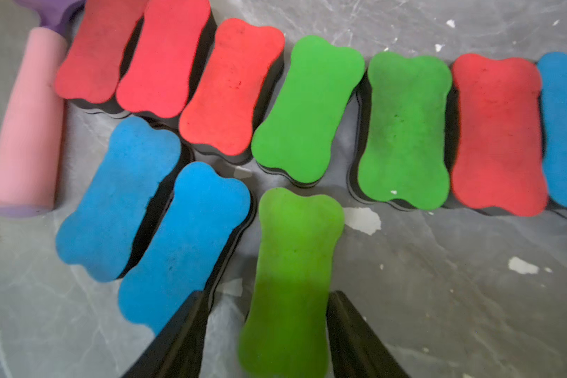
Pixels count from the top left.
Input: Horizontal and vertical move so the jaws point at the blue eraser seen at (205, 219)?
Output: The offset is 2.7cm left and 2.1cm up.
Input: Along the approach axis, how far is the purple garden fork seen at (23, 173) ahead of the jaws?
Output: Still 4.2cm.
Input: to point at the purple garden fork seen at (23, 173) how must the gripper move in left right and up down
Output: Go 12.2cm left and 3.3cm up.
